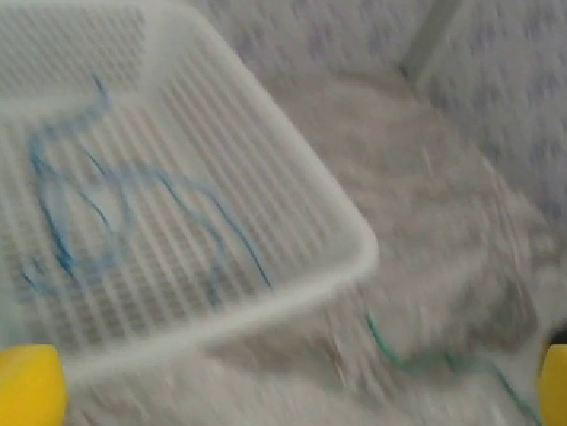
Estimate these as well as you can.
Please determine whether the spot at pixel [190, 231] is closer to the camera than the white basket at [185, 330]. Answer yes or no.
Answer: No.
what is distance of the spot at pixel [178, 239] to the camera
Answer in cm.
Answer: 47.7
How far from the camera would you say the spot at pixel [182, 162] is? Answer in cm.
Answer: 54.1
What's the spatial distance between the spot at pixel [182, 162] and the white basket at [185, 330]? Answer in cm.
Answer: 25.9
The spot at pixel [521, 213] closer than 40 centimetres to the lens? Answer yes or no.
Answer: No.
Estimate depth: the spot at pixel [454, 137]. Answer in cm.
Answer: 76.5
